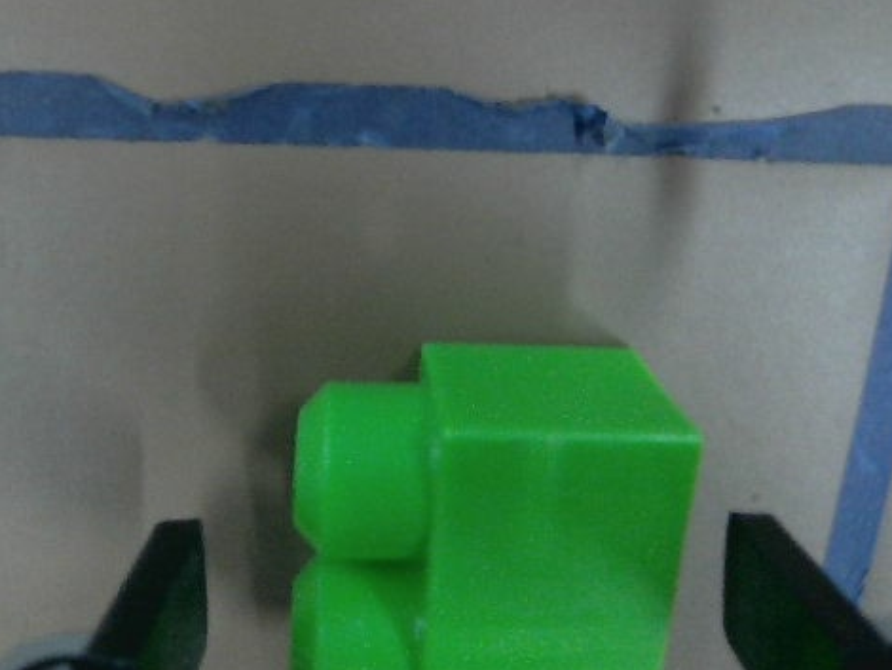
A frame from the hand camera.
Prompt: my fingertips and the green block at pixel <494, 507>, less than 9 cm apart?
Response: Yep

